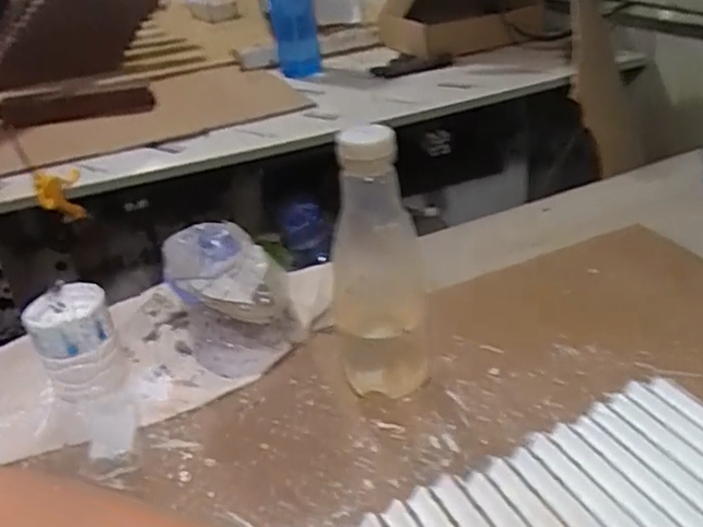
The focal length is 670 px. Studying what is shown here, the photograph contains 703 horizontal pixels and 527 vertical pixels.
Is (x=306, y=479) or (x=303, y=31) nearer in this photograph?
(x=306, y=479)

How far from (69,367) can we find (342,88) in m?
1.226

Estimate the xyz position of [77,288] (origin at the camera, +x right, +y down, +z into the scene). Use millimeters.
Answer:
(-252, 23, 624)

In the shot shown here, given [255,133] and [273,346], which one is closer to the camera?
[273,346]

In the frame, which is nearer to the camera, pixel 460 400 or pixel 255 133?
pixel 460 400

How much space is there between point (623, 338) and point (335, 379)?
0.260 metres

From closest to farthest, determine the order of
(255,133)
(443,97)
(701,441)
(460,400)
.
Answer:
(701,441) < (460,400) < (255,133) < (443,97)

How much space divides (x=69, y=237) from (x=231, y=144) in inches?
20.00

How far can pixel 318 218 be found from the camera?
5.197 feet

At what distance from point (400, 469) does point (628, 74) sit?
1.236 meters

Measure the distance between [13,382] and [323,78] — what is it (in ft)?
4.364

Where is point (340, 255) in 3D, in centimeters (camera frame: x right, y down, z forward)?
(-0.8, -0.7, 52.9)

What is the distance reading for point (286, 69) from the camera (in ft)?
6.668

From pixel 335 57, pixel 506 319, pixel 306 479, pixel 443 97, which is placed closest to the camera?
pixel 306 479

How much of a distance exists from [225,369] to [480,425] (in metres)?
0.240

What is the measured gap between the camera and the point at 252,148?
129.4cm

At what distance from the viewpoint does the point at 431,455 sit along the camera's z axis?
20.13 inches

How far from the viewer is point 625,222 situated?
79.7 centimetres

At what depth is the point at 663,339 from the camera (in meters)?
0.573

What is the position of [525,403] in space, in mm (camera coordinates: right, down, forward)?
(141, 114, 536)

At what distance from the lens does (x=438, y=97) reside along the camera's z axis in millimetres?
1571

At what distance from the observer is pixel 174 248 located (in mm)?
622

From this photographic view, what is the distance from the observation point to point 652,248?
71.9cm
